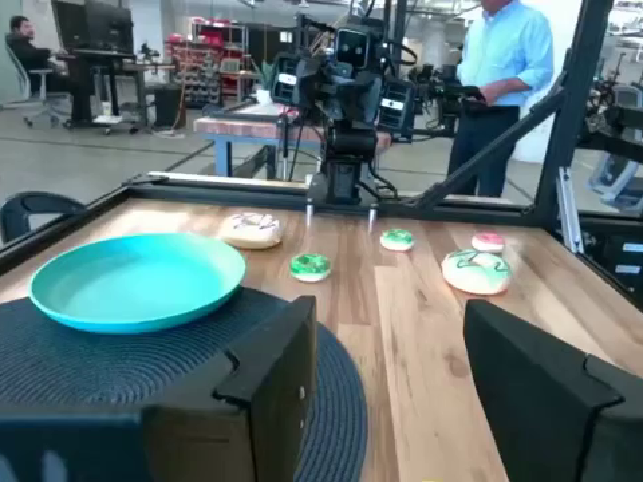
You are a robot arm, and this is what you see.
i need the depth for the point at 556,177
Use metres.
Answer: 0.730 metres
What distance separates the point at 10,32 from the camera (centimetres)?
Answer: 419.6 centimetres
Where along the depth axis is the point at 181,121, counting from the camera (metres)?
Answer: 4.553 metres
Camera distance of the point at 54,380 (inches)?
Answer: 13.8 inches
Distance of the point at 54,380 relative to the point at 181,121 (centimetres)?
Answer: 456.7 centimetres
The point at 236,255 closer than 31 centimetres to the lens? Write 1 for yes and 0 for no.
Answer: 0
